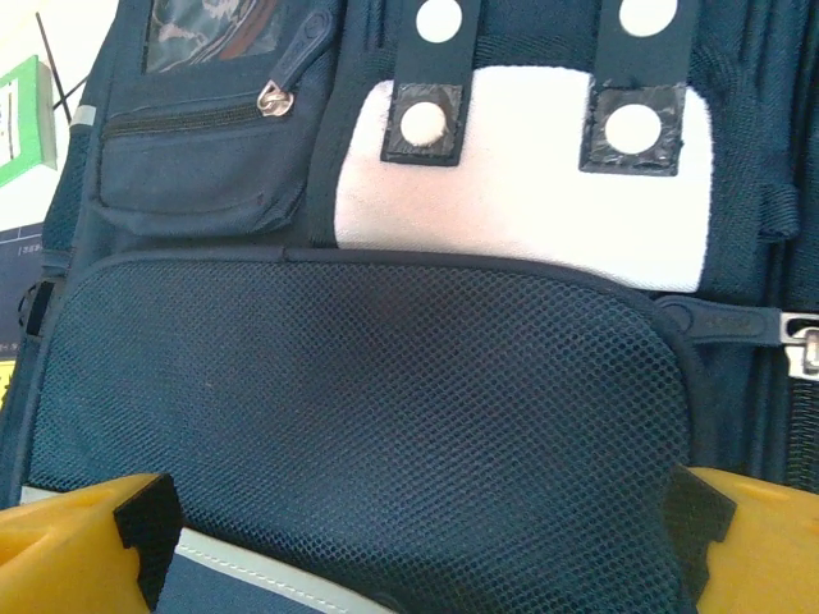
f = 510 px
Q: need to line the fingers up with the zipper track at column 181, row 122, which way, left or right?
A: left
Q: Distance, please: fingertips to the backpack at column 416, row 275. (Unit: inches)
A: 3.0 inches
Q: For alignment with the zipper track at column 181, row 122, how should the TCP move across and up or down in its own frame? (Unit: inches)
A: left: 3.8 inches, up: 2.0 inches
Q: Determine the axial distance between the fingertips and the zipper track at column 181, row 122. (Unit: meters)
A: 0.149 meters
